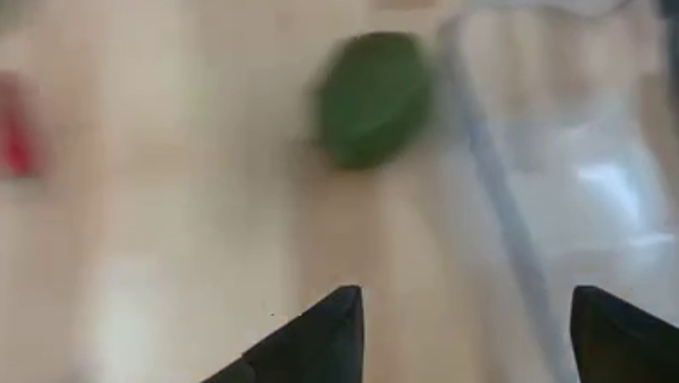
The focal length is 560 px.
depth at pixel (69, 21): 29.8 cm.
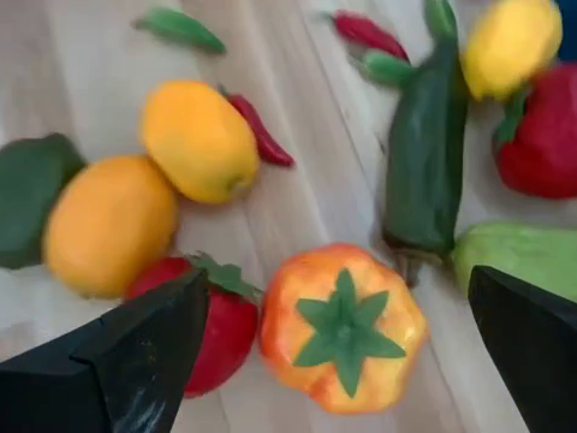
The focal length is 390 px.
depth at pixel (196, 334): 9.6 cm.
